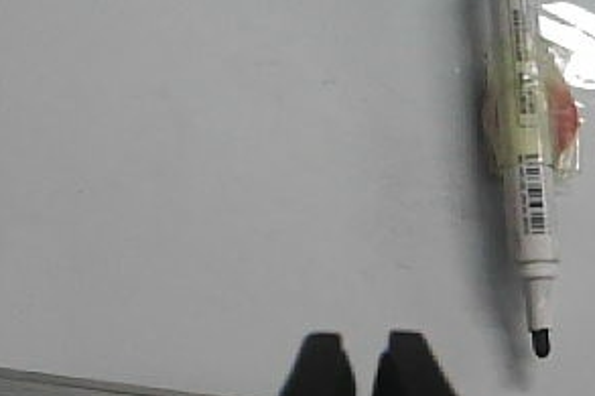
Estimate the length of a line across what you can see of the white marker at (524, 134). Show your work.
Actual size ≈ 1.8 cm
Opposite edges: (493, 138), (553, 131)
Apparent size = √((553 - 493)² + (138 - 131)²) = 60 px
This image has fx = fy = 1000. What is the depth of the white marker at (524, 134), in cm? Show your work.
Depth = focal length · actual size / apparent size = 1000 · 1.8 / 60 = 30.0 cm
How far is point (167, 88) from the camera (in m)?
0.323
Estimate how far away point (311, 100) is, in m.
0.323
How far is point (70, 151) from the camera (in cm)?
31.4
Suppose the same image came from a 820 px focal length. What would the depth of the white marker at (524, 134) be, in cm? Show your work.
Depth = focal length · actual size / apparent size = 820 · 1.8 / 60 = 24.6 cm
